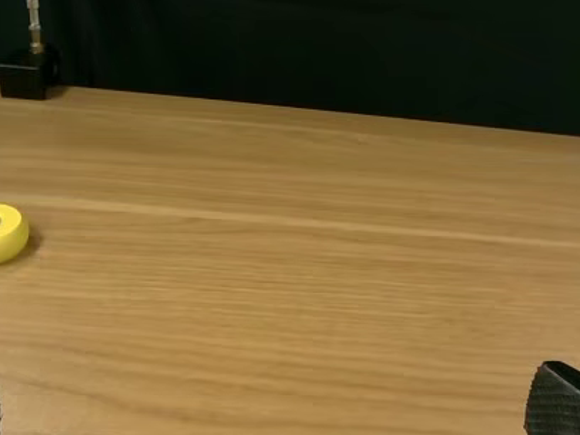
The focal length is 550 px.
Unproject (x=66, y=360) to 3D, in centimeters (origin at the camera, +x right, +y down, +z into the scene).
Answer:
(-11.7, 7.5, 28.5)

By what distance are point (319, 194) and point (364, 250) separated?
8.0cm

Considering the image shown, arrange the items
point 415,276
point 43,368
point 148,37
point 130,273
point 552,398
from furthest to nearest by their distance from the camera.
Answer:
point 148,37
point 415,276
point 130,273
point 43,368
point 552,398

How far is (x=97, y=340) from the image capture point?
29.9cm

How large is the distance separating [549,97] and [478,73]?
10.4 cm

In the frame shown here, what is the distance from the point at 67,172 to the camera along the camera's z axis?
44.1 centimetres

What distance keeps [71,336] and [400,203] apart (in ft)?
0.925

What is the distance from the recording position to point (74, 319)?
0.310 m

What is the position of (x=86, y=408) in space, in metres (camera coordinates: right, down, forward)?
(-0.098, 0.092, 0.264)

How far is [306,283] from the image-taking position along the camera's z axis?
0.365m

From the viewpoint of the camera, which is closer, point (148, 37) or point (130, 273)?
point (130, 273)

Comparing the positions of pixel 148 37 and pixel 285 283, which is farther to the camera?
pixel 148 37

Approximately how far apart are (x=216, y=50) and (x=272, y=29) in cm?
7.5

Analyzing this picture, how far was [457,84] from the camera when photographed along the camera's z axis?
71.9 centimetres

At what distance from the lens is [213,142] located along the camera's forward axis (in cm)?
51.8

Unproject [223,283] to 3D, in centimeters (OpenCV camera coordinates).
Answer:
(-4.2, 4.2, 35.3)

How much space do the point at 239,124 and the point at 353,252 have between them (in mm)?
221

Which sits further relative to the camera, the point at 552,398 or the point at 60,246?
the point at 60,246

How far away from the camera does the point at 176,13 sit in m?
0.660

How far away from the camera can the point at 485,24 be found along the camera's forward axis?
2.225 feet

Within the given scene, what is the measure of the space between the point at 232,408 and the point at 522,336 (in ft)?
0.619

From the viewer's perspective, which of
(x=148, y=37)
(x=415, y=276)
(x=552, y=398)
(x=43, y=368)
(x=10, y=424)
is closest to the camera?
(x=552, y=398)

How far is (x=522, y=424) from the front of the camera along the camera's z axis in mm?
295
